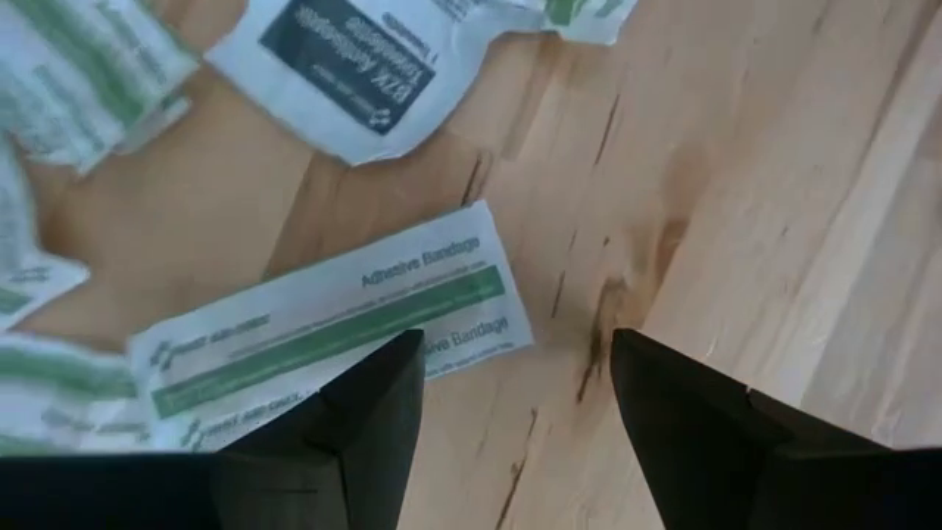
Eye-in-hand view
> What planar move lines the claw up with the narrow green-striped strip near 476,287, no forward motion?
left by 0.5 inches / up by 0.4 inches
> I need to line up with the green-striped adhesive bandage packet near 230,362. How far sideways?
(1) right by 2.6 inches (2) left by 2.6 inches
(2)
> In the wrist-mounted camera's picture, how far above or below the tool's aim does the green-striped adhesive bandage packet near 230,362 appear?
down by 0.1 inches
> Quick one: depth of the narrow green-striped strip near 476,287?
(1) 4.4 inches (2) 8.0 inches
(1)
